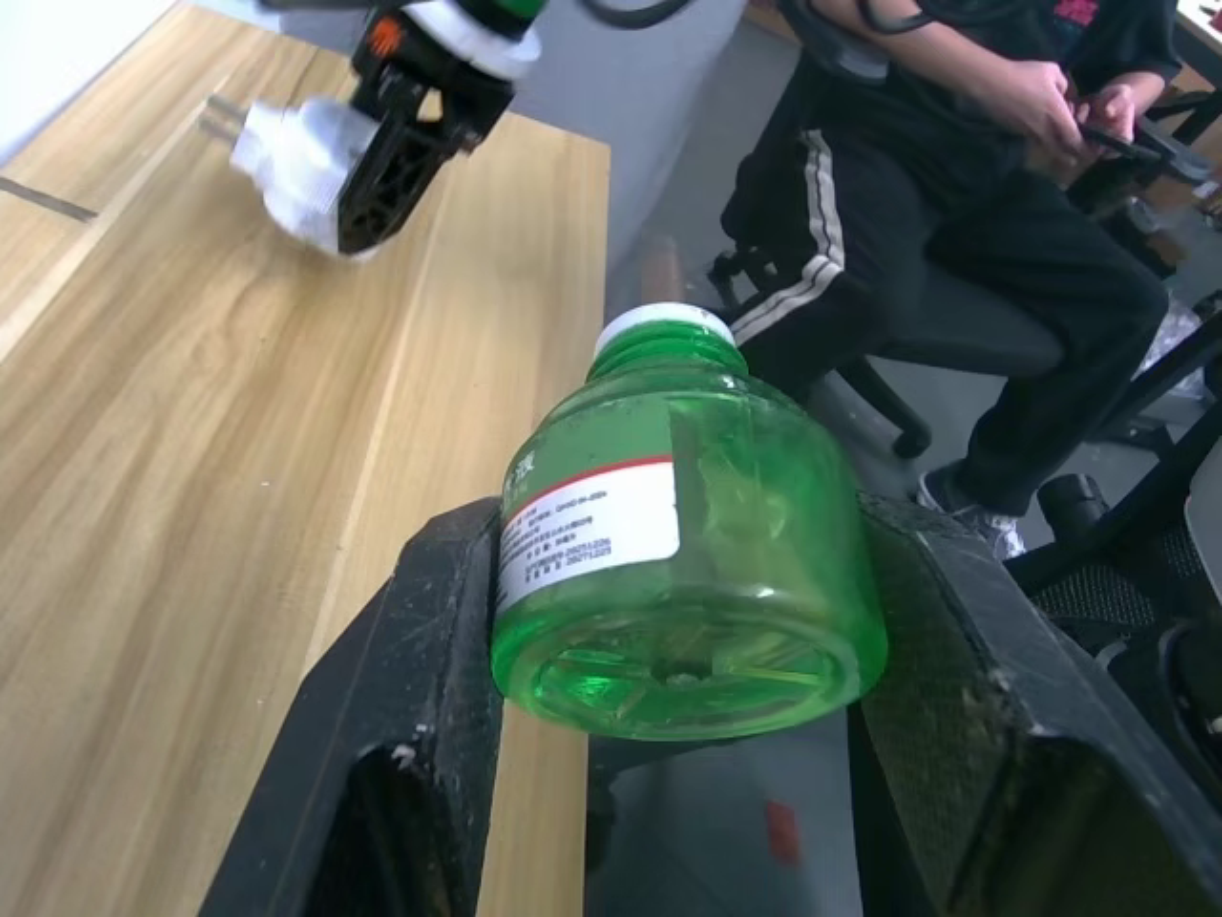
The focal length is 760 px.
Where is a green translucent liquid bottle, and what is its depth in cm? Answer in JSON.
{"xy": [684, 587], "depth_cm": 6.8}
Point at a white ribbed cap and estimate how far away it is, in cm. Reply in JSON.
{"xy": [659, 310], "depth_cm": 10.6}
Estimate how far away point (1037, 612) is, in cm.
6.6
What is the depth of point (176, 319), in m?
0.325
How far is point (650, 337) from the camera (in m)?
0.103
